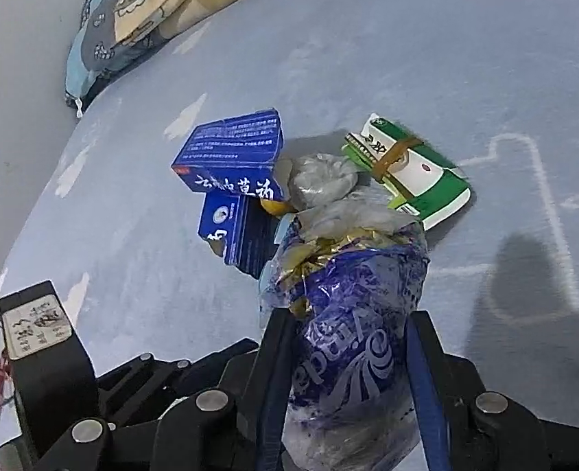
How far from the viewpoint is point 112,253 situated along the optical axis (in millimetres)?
470

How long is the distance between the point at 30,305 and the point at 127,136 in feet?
1.903

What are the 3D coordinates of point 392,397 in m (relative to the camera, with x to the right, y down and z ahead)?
(0.028, 0.046, 0.111)

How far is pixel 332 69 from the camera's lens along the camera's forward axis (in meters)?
0.396

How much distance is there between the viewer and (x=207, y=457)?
0.070m

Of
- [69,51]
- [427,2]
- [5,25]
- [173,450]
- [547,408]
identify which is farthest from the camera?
[69,51]

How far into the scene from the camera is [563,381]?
0.155m

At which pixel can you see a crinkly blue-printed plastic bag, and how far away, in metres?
(348, 354), 0.108 metres

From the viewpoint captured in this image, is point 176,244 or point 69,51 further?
point 69,51

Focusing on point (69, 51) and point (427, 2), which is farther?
point (69, 51)

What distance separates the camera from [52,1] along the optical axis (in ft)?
3.145

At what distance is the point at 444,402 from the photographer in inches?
3.03

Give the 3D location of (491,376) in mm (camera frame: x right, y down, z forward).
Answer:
(95, 70, 179)

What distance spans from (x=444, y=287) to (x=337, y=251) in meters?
0.113

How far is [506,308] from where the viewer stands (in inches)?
7.48

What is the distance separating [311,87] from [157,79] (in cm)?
46.5

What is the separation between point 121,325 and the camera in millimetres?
383

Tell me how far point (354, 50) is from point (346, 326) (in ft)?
1.173
